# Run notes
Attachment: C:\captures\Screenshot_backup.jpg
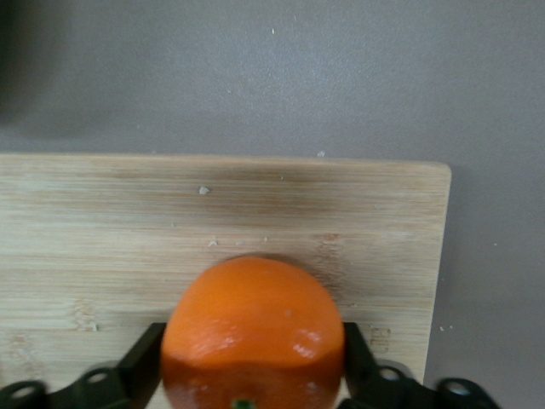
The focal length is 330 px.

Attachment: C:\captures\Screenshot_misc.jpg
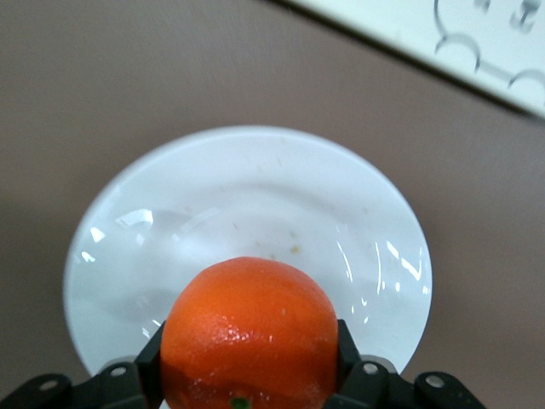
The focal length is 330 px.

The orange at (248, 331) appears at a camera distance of 0.116 m.
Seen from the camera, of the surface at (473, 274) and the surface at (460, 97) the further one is the surface at (473, 274).
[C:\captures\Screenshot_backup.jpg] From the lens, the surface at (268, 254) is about 0.162 m away.
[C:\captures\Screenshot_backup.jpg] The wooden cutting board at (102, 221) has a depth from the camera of 0.159 m.
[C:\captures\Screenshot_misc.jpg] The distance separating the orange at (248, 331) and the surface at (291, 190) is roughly 0.111 m.
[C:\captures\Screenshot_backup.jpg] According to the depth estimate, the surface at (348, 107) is 0.161 m from the camera.
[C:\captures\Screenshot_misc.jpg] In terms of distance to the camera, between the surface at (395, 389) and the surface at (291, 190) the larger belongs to the surface at (291, 190).
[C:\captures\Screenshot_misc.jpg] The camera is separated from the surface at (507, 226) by 0.243 m.
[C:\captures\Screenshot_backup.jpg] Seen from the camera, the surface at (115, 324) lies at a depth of 0.170 m.
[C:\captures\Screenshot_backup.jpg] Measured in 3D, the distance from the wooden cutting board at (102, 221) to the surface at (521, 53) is 0.216 m.
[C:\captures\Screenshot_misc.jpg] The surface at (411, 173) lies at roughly 0.225 m from the camera.
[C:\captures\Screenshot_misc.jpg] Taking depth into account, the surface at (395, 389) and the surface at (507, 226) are 0.196 m apart.
